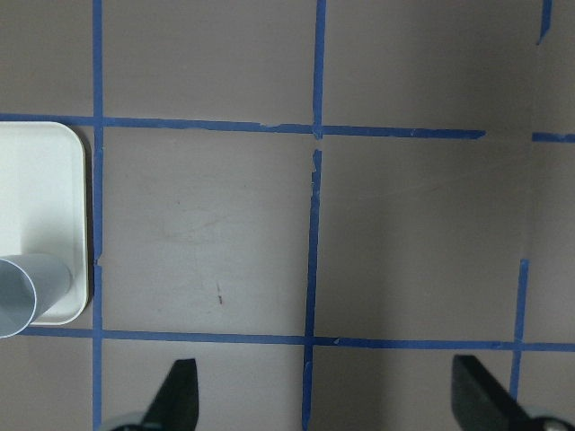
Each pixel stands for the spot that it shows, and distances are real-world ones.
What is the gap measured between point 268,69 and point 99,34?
0.186 m

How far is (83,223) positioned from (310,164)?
26.1 cm

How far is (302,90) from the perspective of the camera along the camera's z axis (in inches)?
17.95

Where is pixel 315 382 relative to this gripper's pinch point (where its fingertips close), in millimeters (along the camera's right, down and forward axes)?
(17, 135, 325)

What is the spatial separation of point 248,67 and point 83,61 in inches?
7.07

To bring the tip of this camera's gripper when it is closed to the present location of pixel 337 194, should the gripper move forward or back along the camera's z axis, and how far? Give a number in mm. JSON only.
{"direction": "forward", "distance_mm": 306}

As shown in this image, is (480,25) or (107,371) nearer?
(480,25)

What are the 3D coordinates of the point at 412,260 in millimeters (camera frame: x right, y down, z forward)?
(139, 50, 474)

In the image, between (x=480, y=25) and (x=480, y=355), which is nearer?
(x=480, y=25)

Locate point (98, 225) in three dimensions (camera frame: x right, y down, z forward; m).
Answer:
(-0.215, 0.010, 0.467)

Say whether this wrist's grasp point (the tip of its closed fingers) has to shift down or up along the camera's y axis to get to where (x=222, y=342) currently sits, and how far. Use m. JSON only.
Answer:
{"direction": "down", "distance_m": 0.087}

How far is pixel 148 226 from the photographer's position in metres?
0.468

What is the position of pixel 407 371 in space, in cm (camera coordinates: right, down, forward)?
(13.6, 17.9, 48.4)

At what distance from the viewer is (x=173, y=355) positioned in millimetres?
481

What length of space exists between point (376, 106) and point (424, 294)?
220 mm

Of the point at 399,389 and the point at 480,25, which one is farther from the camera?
the point at 399,389

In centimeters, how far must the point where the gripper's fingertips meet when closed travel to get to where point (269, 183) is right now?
32.1

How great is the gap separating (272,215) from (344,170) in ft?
0.312

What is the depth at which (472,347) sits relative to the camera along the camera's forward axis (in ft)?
1.583

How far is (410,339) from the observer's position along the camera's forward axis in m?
0.481

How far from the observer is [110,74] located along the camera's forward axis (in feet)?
1.486

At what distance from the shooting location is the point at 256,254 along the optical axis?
47.2 cm

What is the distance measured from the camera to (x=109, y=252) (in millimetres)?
470

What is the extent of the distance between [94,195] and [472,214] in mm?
423

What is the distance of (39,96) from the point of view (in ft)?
1.491
